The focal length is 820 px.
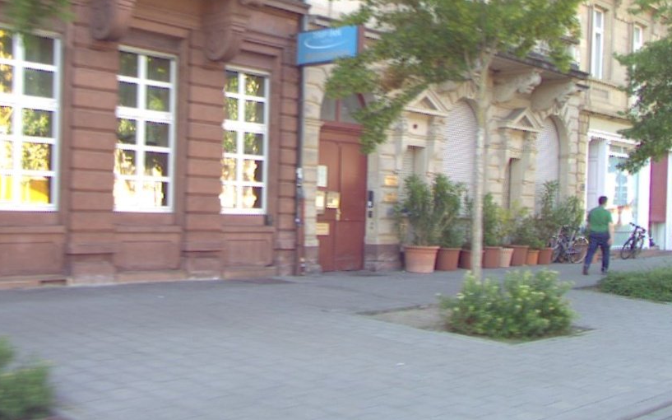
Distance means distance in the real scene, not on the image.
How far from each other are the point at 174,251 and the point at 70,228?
218cm

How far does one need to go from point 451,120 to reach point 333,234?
4958 mm

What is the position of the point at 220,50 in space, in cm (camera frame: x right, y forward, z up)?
(-192, 1356, 256)

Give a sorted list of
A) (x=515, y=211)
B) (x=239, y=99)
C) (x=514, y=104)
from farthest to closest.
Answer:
(x=514, y=104)
(x=515, y=211)
(x=239, y=99)

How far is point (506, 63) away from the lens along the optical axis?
21.1 m

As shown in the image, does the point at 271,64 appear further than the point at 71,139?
Yes

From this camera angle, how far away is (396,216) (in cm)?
1819

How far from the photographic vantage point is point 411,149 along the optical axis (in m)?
19.3

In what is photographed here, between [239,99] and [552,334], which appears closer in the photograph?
[552,334]

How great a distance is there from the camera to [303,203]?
15.8m

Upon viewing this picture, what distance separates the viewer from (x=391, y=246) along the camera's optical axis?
18.2m

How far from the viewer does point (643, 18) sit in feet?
95.1

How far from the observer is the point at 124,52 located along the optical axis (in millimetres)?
13449

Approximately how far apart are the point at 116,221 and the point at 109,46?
266cm

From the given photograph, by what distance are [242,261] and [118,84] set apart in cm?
401

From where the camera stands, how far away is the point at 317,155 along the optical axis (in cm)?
1621

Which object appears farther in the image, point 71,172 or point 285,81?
point 285,81

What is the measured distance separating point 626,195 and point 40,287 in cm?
2231

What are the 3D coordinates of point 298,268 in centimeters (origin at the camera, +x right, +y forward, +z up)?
(-73, 1563, -106)

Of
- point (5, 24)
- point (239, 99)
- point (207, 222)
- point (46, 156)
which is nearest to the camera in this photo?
point (5, 24)

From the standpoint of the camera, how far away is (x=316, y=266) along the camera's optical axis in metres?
16.2

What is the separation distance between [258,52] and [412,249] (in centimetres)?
546

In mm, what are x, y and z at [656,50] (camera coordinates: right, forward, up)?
(6573, 18745, 3203)
